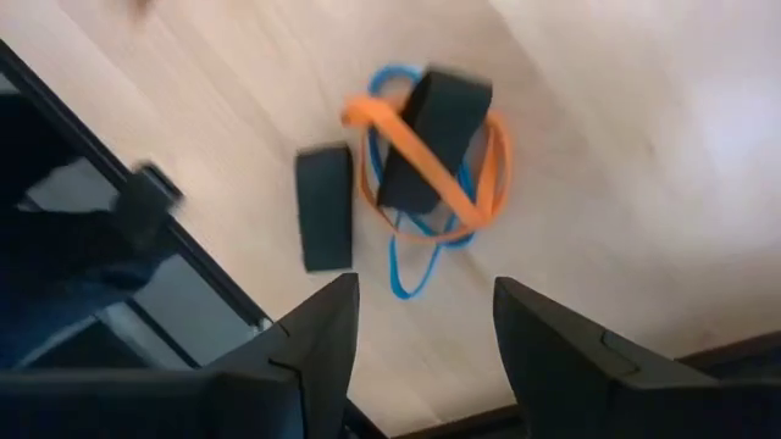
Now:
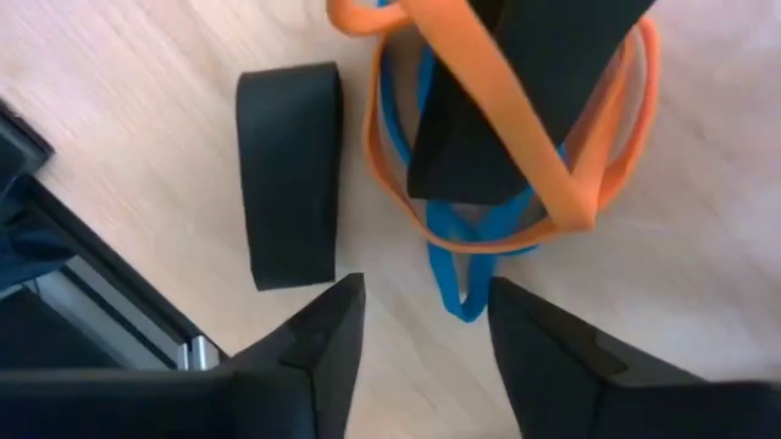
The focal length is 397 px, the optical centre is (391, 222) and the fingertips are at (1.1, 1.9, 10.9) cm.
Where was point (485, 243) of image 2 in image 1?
[433, 237]
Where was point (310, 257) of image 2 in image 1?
[338, 252]
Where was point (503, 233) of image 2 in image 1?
[441, 231]
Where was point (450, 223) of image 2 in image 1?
[417, 228]
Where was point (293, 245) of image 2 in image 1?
[328, 245]
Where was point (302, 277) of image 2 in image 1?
[333, 264]
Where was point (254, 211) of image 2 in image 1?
[307, 230]
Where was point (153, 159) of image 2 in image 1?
[245, 201]
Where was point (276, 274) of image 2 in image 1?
[318, 263]
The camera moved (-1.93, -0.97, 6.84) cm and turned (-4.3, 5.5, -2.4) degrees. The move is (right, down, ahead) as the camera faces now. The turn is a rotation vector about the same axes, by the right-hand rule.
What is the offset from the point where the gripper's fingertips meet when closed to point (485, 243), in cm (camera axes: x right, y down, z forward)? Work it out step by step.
Match in image 1: (433, 237)
Lens distortion: small
Corrected for the turn = (433, 237) rotated by (4.3, -5.5, 2.4) degrees = (395, 208)
Disparity in x = 395 - 485 = -90 px
Pixels from centre = 395 - 391 = 4 px
Depth = (focal length * move right - pixels from centre * move ahead) / disparity = (397 * (-1.93) - 4 * 6.84) / (-90) = (-766.21 - 27.36) / (-90) = -793.57 / (-90) = 8.8 cm
Right of the camera = (x - centre x) * depth / focal length = (485 - 391) * 8.8 / 397 = 2.1 cm
Down from the camera = (y - centre y) * depth / focal length = (243 - 222) * 8.8 / 397 = 0.5 cm
From the fingertips = (right, down, depth) - fingertips = (2.1, 0.5, 8.8) - (1.1, 1.9, 10.9) = (1.0, -1.4, -2.1) cm
Between the fingers? no
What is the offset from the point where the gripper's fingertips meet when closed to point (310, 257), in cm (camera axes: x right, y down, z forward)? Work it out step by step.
Match in image 1: (338, 252)
Lens distortion: small
Corrected for the turn = (338, 252) rotated by (4.3, -5.5, 2.4) degrees = (298, 219)
Disparity in y = 219 - 257 = -38 px
Pixels from centre = 219 - 222 = -3 px
Depth = (focal length * move down - pixels from centre * move ahead) / disparity = (397 * (-0.97) - (-3) * 6.84) / (-38) = (-385.09 - (-20.52)) / (-38) = -364.57 / (-38) = 9.6 cm
Right of the camera = (x - centre x) * depth / focal length = (310 - 391) * 9.6 / 397 = -2.0 cm
Down from the camera = (y - centre y) * depth / focal length = (257 - 222) * 9.6 / 397 = 0.8 cm
From the fingertips = (right, down, depth) - fingertips = (-2.0, 0.8, 9.6) - (1.1, 1.9, 10.9) = (-3.1, -1.1, -1.3) cm
Between the fingers? maybe
